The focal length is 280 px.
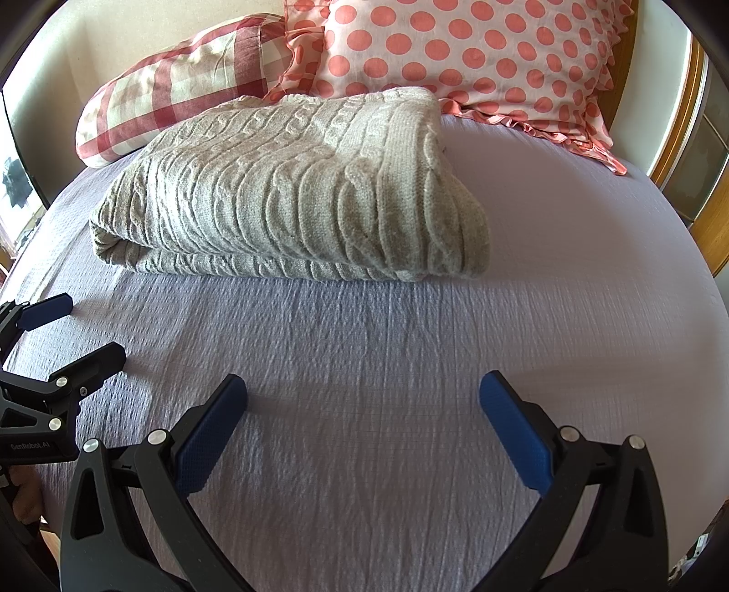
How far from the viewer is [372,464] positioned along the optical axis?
98mm

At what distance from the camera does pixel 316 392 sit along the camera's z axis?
11.4 cm

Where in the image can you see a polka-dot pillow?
[465,55]

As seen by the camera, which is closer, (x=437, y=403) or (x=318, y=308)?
(x=437, y=403)

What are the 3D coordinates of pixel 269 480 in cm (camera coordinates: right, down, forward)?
(-3.8, 7.5, 9.2)

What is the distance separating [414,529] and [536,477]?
5.6cm

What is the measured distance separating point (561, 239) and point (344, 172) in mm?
174

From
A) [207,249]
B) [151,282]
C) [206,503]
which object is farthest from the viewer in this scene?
[151,282]

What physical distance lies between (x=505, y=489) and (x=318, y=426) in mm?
86

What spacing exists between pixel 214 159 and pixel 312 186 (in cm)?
6.0

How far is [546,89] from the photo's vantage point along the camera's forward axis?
0.229m

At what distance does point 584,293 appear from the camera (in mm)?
142

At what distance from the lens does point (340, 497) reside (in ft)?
0.294

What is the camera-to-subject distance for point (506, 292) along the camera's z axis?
14.2 centimetres

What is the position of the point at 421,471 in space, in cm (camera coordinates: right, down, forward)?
(2.3, 7.0, 9.5)

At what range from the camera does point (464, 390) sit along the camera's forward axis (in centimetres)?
11.4

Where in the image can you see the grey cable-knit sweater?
(292, 191)

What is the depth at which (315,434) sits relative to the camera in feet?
0.342

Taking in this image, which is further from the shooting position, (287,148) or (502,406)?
(287,148)
